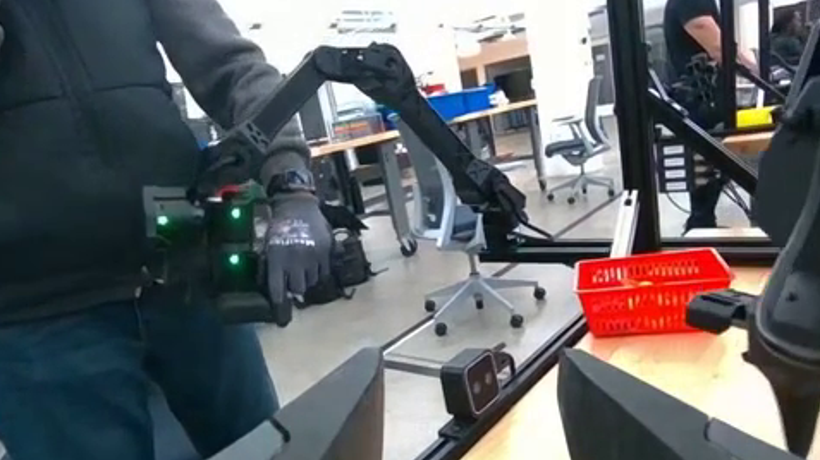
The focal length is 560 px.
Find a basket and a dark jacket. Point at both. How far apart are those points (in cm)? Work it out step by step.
Basket: at (636, 290), depth ≈ 56.8 cm
Dark jacket: at (33, 121), depth ≈ 51.8 cm
Offset across the image ≈ 60.2 cm
Depth offset = 56.8 - 51.8 = 5.0 cm
Distance = sqrt(offset across the image^2 + depth offset^2) = sqrt(60.2^2 + 5.0^2) = 60.4 cm
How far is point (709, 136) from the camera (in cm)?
70.9
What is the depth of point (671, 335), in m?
0.57
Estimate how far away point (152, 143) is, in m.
0.58
